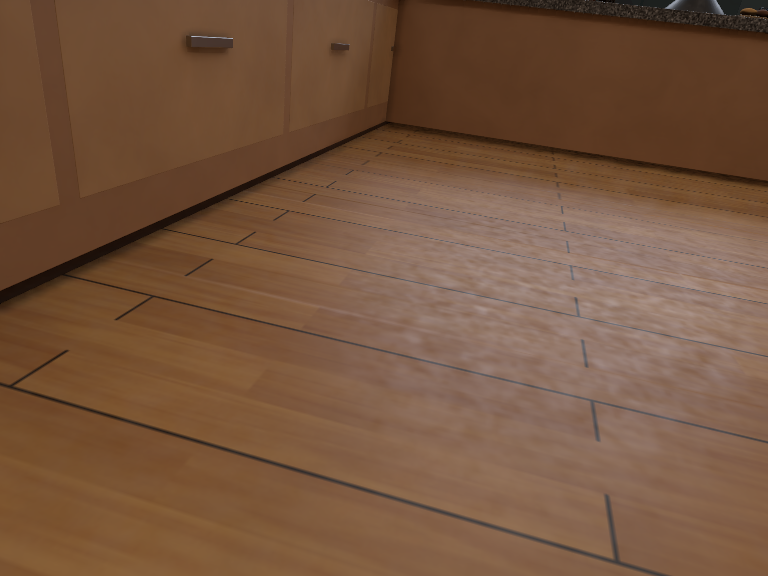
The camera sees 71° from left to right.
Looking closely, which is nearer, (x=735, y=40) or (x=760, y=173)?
(x=735, y=40)

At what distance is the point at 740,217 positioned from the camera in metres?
2.670

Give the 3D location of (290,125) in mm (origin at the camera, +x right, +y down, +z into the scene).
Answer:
(-411, -715, 2370)

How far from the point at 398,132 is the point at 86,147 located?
2.801m

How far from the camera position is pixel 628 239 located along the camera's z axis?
2.117 metres

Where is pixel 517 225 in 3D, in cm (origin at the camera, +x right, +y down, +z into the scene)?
(52.5, -24.6, 211.8)

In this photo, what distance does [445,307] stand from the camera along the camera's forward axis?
139.0cm

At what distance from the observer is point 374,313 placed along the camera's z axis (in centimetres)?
131.6

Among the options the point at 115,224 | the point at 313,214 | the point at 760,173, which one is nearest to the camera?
the point at 115,224

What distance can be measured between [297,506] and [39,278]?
895 millimetres

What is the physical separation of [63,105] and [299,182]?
1.191 metres

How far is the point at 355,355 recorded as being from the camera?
1.136 m

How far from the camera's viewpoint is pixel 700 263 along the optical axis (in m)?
1.949

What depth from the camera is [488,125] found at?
381.9 cm

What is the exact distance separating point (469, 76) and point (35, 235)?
318.1 cm

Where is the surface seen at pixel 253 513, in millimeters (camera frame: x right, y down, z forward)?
(-180, 312, 744)

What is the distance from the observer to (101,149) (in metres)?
1.322

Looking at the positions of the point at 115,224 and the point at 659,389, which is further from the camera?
the point at 115,224

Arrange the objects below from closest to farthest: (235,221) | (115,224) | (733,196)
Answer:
1. (115,224)
2. (235,221)
3. (733,196)

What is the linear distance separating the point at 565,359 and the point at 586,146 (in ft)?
9.542

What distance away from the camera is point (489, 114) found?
378.9 centimetres

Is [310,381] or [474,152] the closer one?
[310,381]

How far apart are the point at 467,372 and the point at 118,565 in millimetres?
704
